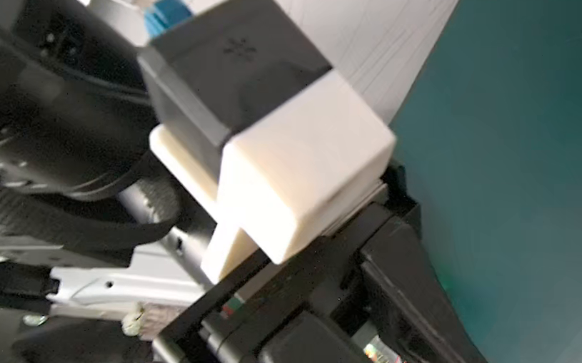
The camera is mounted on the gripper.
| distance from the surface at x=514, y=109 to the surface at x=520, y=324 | 21.2 centimetres |
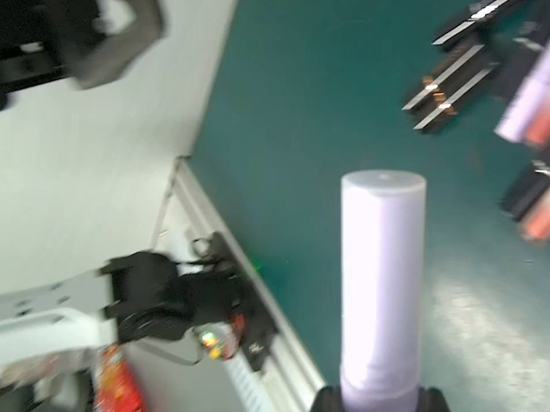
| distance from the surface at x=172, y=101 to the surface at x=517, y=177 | 59.1 centimetres |
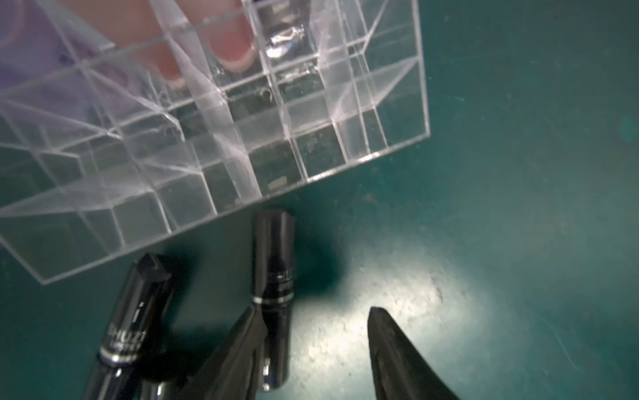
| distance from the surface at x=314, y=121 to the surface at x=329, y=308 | 9.0 centimetres |
